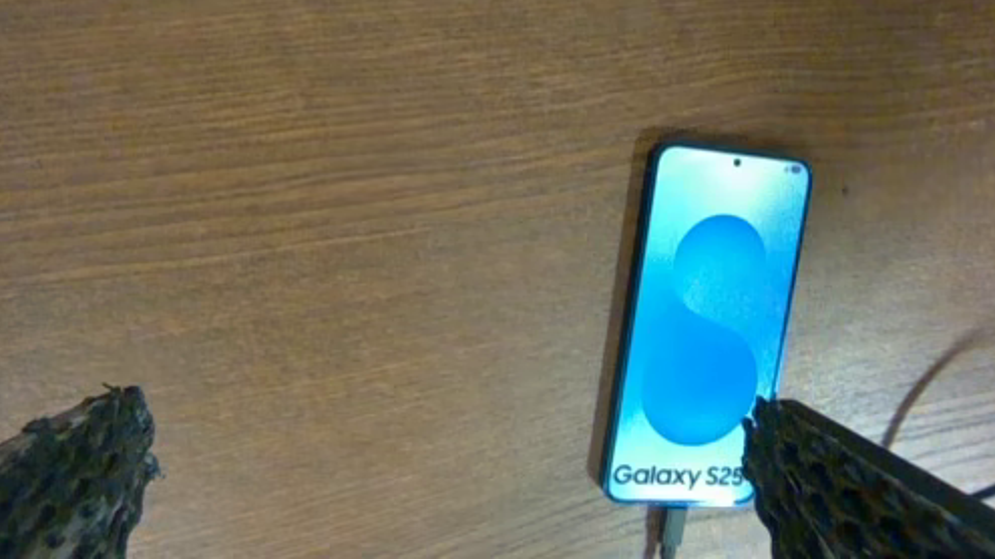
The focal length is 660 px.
The remaining forward travel before the fingers are even with the small rectangular smartphone at pixel column 710, row 318 is 161 mm.
To grasp the small rectangular smartphone at pixel column 710, row 318, the jaws have to slide right.
